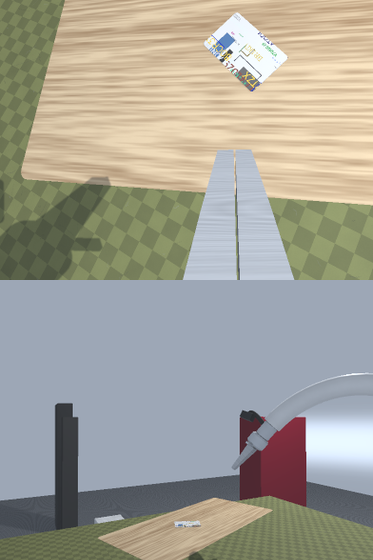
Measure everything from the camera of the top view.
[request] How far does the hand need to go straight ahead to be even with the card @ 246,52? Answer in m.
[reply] Looks like 0.247 m.
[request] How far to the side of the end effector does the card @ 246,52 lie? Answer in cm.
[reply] Estimate: 1.6 cm to the right.
